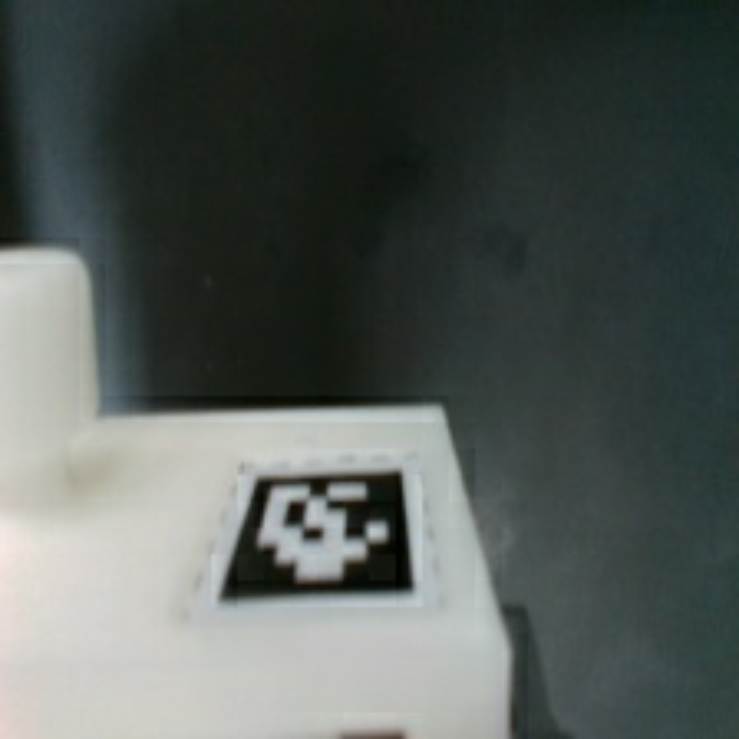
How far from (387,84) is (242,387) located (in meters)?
0.057

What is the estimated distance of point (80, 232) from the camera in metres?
0.131

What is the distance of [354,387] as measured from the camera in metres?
0.136

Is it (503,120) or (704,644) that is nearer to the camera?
(503,120)

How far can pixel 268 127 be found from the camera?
12.5cm

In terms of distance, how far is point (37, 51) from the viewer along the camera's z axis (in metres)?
0.123

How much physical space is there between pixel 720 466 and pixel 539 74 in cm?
7.6

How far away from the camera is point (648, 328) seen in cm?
13.1

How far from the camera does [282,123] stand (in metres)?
0.124

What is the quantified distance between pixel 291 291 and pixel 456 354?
0.043 meters

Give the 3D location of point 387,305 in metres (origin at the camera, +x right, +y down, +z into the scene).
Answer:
(0.003, -0.008, 0.132)

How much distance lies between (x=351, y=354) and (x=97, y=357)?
0.216 feet

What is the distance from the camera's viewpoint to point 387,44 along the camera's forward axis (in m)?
0.121

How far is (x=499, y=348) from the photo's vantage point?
133 millimetres

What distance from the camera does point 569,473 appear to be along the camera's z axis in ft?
0.454

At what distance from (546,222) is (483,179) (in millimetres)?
17

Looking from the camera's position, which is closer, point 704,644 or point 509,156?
point 509,156

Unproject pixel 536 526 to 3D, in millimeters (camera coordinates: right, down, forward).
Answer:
(44, 25, 141)

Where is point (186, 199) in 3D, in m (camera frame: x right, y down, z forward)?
(-0.046, -0.023, 0.128)

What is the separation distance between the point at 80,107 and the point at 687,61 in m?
0.142

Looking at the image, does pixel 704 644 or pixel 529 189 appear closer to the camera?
pixel 529 189
